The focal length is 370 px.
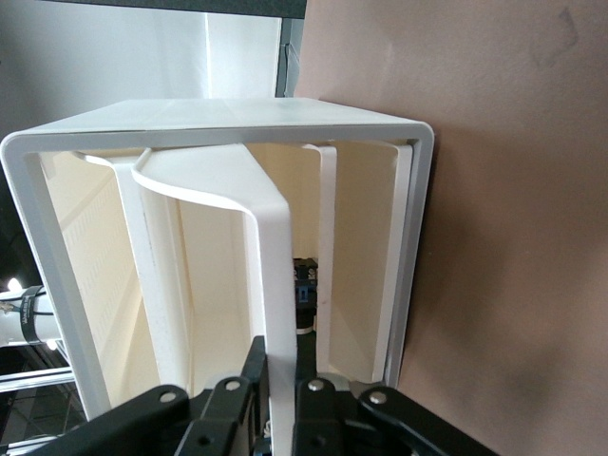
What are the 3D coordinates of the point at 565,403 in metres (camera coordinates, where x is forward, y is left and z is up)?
(0.197, -0.140, -0.092)

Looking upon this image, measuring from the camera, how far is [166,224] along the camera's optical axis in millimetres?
252

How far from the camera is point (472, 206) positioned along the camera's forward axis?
10.19 inches

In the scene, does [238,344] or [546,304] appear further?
[238,344]

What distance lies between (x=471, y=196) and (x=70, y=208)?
0.298 meters

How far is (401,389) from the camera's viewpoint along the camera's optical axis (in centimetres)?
38.1

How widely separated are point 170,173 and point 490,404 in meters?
0.254

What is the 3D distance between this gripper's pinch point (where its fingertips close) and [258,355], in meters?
0.027

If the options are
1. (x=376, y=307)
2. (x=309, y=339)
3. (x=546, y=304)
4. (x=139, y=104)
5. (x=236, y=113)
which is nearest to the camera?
(x=309, y=339)

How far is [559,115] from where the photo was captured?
0.625 ft

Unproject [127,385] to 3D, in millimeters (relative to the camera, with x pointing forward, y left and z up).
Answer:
(343, 168, -144)

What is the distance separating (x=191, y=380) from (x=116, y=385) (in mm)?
65

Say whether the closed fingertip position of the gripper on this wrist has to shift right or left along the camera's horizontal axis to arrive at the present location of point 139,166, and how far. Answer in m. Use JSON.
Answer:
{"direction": "left", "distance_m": 0.074}

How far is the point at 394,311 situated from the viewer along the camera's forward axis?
13.78 inches

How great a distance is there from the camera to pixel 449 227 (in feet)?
0.937

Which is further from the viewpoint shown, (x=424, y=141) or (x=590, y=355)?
(x=424, y=141)

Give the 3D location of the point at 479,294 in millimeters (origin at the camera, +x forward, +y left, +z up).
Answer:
(258, -121, -44)

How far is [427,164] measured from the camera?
11.47 inches

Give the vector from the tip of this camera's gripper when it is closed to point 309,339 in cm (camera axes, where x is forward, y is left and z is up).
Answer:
(0.5, -1.1, 1.3)

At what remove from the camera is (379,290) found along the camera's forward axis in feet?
1.147

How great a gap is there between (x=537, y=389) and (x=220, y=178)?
0.215 meters

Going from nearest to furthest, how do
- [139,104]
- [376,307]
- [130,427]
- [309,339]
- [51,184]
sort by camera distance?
[130,427], [309,339], [51,184], [376,307], [139,104]

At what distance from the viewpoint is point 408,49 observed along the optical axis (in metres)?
0.326

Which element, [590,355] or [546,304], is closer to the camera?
[590,355]

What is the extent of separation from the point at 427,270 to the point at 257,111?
21.0cm

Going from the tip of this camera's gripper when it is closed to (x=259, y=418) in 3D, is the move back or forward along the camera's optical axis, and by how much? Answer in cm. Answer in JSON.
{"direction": "back", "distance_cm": 3.3}

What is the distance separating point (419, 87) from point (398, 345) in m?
0.241
